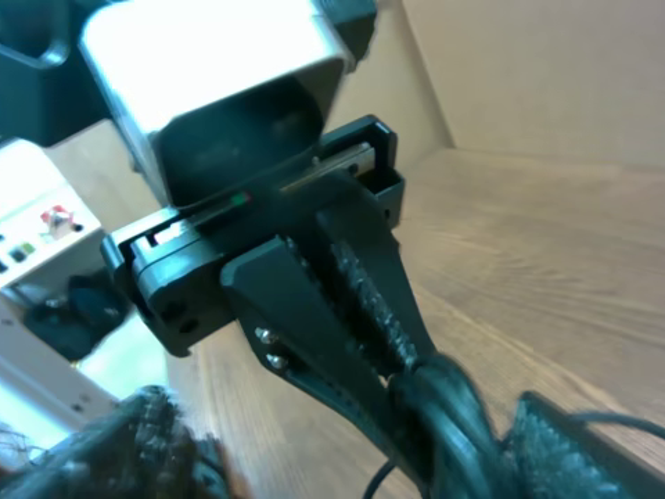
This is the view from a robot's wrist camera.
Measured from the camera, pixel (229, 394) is 70.2 centimetres away.
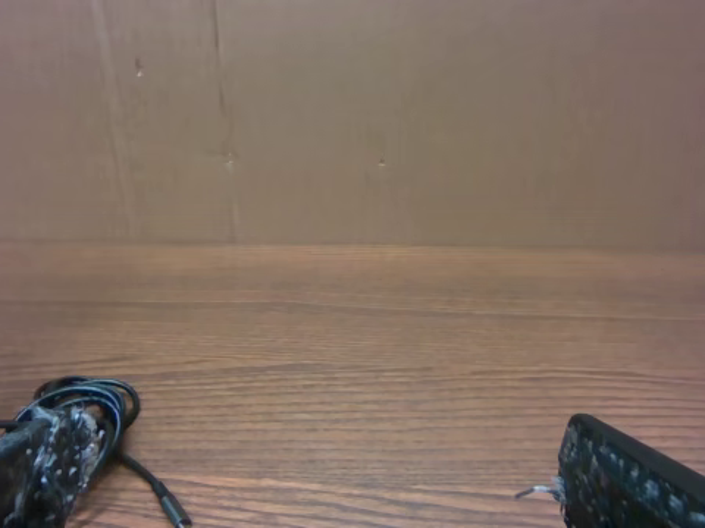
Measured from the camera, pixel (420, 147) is 58.4 centimetres away.
